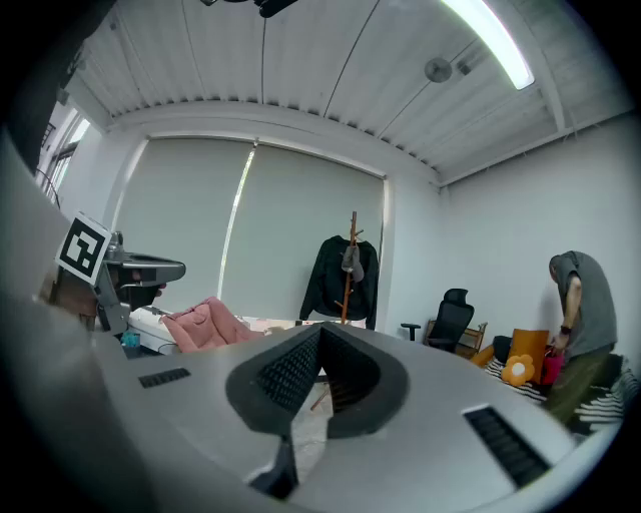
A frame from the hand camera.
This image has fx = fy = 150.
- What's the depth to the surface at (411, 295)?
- ~6.1 feet
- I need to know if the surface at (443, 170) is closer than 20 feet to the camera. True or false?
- True
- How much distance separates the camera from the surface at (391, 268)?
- ~6.0 feet
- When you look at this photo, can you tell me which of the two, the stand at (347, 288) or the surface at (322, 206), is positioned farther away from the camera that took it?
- The surface at (322, 206)
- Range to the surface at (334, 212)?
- ~6.4 feet
